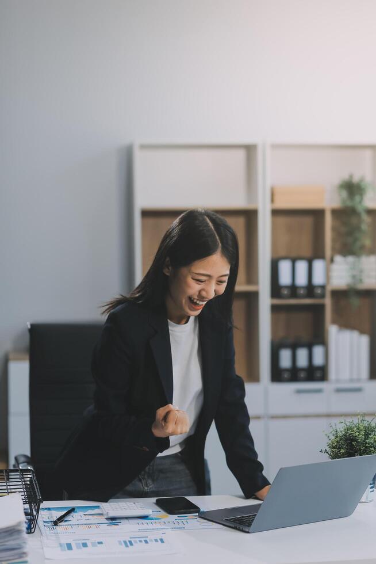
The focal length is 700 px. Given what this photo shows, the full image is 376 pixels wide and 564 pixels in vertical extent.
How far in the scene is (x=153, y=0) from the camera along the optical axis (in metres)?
4.34

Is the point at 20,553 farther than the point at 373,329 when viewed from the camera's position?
No

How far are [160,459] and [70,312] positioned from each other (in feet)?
7.65

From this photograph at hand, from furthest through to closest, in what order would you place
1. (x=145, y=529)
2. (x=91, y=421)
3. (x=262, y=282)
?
(x=262, y=282) → (x=91, y=421) → (x=145, y=529)

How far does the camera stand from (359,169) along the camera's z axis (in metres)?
4.49

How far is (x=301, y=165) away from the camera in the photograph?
14.6 ft

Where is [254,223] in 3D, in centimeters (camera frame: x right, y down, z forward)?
(40, -35, 419)

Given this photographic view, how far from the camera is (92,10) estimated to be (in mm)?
4289

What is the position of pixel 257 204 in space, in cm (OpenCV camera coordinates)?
(41, -46, 412)

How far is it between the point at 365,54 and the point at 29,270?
101 inches

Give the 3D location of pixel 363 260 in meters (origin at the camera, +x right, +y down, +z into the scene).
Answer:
(1.06, -0.13, 4.24)

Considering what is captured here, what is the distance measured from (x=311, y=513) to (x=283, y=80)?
10.9ft

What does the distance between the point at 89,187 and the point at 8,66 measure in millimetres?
864

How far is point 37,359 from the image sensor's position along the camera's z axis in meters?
2.61

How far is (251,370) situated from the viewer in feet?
14.2

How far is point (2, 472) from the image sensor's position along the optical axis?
1.86m

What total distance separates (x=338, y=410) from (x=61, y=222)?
202 centimetres

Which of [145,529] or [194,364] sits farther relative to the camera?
[194,364]

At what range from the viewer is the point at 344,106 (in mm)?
4535

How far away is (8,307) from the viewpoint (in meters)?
4.26

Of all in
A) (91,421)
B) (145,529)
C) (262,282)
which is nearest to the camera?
(145,529)

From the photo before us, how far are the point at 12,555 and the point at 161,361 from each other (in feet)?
2.45

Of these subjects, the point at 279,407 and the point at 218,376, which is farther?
the point at 279,407
